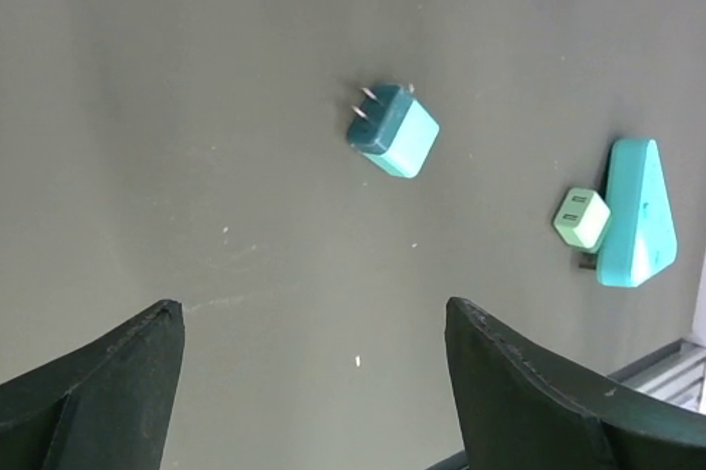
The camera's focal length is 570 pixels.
If a cover slid in from the right edge of the image, would the teal plug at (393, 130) be hidden before or after the cube at (582, 218)?
after

Pushing it away from the image centre, which direction does the cube at (582, 218) go: right or left?
right

In a Cartesian frame with y pointing up over the image, would subtracting the y of the teal plug from the y of the cube at (582, 218) give a negative or positive number?
negative

